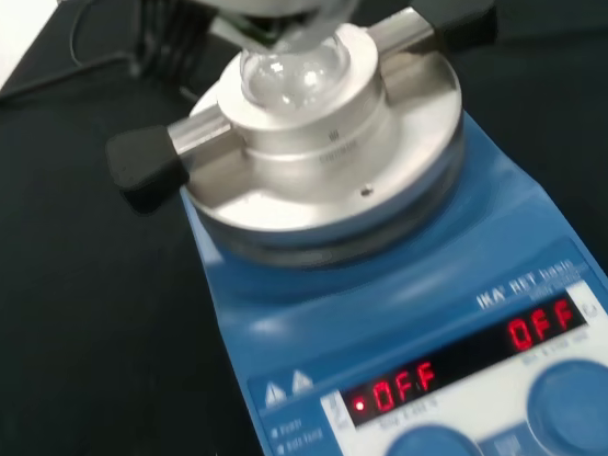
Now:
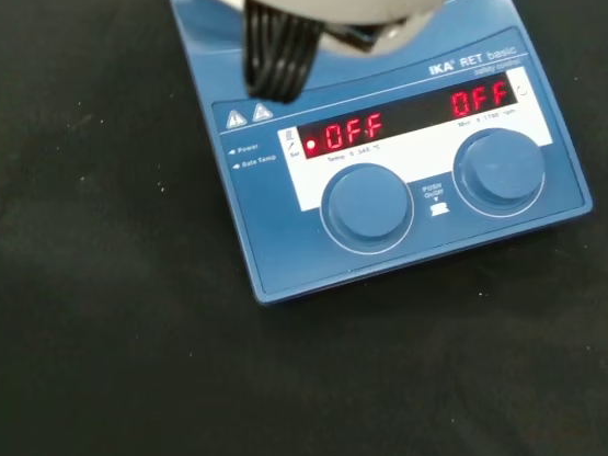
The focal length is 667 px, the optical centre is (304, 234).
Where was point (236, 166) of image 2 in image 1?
[280, 449]
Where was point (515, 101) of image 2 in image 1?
[584, 322]
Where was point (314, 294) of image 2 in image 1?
out of view
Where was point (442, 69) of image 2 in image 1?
[491, 298]
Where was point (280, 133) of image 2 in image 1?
[323, 401]
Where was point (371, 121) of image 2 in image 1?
[422, 371]
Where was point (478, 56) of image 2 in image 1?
[529, 276]
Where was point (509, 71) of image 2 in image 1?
[570, 288]
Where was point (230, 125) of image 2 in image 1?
[269, 402]
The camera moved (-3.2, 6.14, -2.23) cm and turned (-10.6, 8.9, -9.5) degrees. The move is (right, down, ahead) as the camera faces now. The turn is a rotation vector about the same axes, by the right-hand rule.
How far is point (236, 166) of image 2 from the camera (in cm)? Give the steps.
In image 1: (280, 449)
Lens distortion: small
Corrected for the turn = (280, 449) rotated by (10.6, -8.9, 9.5) degrees = (153, 307)
Shift in y = 307 - 166 = 141 px
Pixels from centre = 307 - 234 = 73 px
Depth = (focal length · move down - pixels from centre · move ahead) / shift = (667 · 6.14 - 73 · (-2.23)) / 141 = (4095.38 - (-162.79)) / 141 = 4258.17 / 141 = 30.2 cm
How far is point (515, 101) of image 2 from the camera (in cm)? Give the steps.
In image 1: (584, 322)
Lens distortion: small
Corrected for the turn = (584, 322) rotated by (10.6, -8.9, 9.5) degrees = (459, 231)
Shift in y = 231 - 101 = 130 px
Pixels from centre = 231 - 234 = -3 px
Depth = (focal length · move down - pixels from centre · move ahead) / shift = (667 · 6.14 - (-3) · (-2.23)) / 130 = (4095.38 - 6.69) / 130 = 4088.69 / 130 = 31.5 cm
